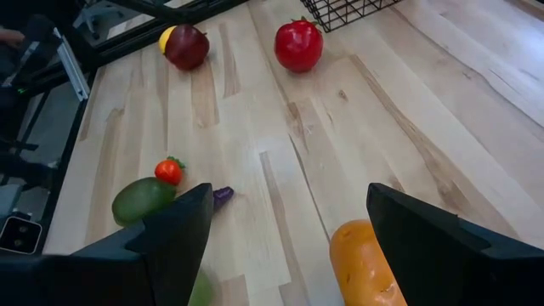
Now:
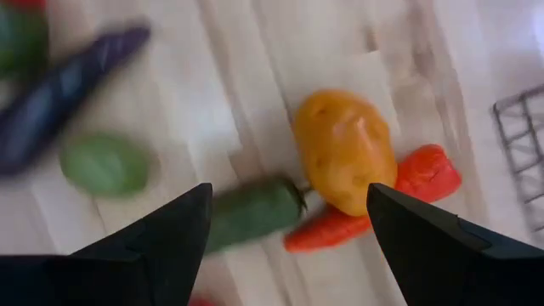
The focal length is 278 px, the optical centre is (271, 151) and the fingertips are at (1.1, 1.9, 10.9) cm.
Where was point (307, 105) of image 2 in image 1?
[337, 232]
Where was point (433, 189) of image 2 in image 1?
out of view
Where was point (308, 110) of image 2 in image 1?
[337, 235]
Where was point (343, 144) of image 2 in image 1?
[365, 258]
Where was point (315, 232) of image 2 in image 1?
out of view
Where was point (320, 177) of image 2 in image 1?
[350, 290]
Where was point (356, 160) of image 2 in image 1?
[378, 271]
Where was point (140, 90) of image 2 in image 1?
[219, 235]
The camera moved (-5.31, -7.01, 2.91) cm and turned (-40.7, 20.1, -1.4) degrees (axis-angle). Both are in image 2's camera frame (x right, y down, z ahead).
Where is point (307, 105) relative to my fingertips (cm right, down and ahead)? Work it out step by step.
In image 1: (337, 232)
Lens distortion: small
Without the rotation = (337, 232) rotated by (40.7, -20.1, 1.4) degrees = (235, 23)
Parallax in y = 23 - 105 = -82 px
Pixels from centre = 23 - 151 = -128 px
Depth = (focal length * move down - pixels from centre * move ahead) / parallax = (278 * (-7.01) - (-128) * 2.91) / (-82) = (-1948.78 - (-372.48)) / (-82) = -1576.3 / (-82) = 19.2 cm
Right of the camera = (x - centre x) * depth / focal length = (307 - 271) * 19.2 / 278 = 2.5 cm
Down from the camera = (y - centre y) * depth / focal length = (105 - 151) * 19.2 / 278 = -3.2 cm
From the fingertips = (right, down, depth) - fingertips = (2.5, -3.2, 19.2) - (1.1, 1.9, 10.9) = (1.4, -5.1, 8.3) cm
Between the fingers? no
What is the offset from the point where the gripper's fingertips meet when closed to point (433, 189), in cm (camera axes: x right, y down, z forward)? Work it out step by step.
In image 1: out of view, so can't triangulate
Depth ≈ 20.1 cm
Right of the camera = (x - centre x) * depth / focal length = (433 - 271) * 20.1 / 278 = 11.7 cm
Down from the camera = (y - centre y) * depth / focal length = (189 - 151) * 20.1 / 278 = 2.7 cm
From the fingertips = (right, down, depth) - fingertips = (11.7, 2.7, 20.1) - (1.1, 1.9, 10.9) = (10.6, 0.8, 9.2) cm
Between the fingers? no
